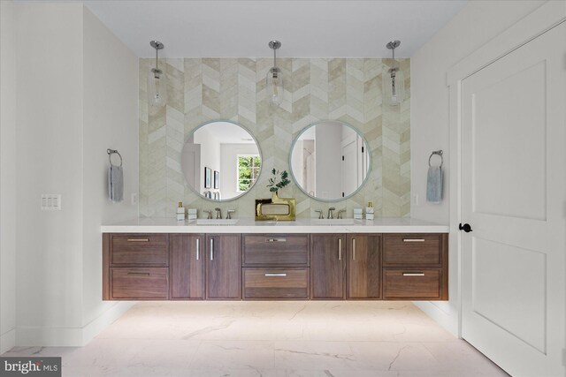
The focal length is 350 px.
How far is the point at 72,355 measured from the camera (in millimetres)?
2387

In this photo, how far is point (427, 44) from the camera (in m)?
3.13

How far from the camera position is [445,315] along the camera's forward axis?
283cm

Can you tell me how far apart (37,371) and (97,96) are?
6.45 feet

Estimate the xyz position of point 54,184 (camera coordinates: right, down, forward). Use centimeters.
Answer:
(-166, -3, 252)

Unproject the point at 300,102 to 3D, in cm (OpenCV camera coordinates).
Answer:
(17, -86, 348)

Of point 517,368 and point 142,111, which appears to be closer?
point 517,368

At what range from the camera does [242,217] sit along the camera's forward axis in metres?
3.47

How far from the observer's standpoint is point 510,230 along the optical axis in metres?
2.07

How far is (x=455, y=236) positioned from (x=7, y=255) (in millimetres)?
3250

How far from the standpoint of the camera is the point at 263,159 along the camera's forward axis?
137 inches

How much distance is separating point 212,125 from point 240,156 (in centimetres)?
42

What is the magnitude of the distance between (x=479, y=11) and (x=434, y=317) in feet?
7.89

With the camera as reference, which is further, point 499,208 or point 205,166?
point 205,166

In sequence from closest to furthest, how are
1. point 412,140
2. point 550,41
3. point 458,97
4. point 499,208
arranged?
point 550,41
point 499,208
point 458,97
point 412,140

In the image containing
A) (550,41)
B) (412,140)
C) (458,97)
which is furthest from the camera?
(412,140)

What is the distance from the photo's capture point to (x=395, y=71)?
10.3 feet

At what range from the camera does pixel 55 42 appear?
8.29 feet

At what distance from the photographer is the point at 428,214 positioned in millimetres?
3094

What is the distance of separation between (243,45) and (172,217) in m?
1.78

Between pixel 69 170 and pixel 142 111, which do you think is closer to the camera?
pixel 69 170

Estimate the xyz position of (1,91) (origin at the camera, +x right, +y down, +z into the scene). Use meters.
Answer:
(-1.94, -0.67, 2.39)

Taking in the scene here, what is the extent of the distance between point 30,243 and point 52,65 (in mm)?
1298
